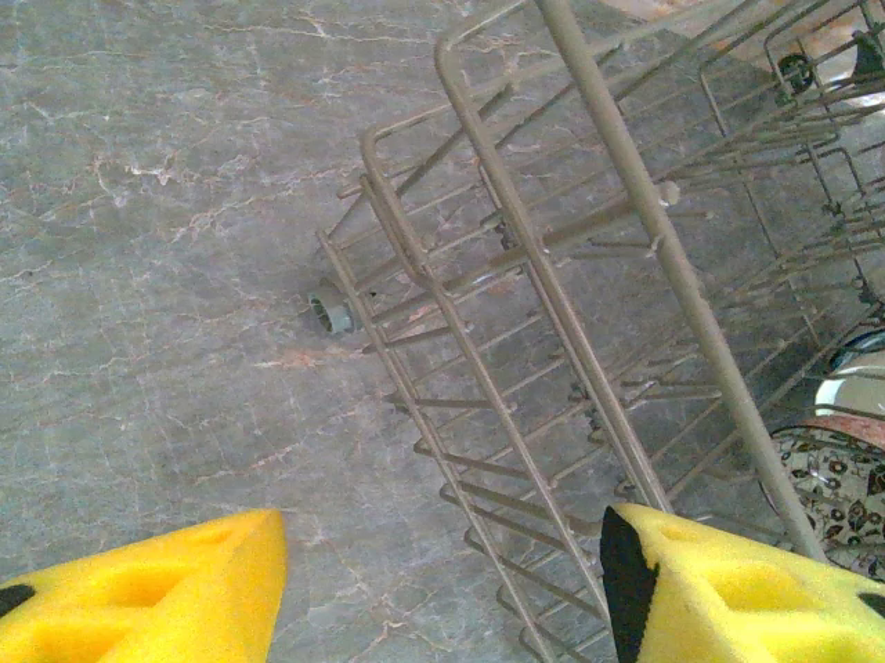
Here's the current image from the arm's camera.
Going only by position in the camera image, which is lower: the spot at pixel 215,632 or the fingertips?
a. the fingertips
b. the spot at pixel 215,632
b
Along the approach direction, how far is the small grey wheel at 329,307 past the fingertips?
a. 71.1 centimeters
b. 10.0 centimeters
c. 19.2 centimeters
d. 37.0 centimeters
c
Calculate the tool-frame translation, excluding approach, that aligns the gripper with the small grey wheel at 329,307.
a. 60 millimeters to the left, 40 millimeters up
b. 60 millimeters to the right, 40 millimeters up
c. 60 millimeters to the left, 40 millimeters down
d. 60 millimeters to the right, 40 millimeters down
c
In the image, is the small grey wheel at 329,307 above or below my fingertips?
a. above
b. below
a
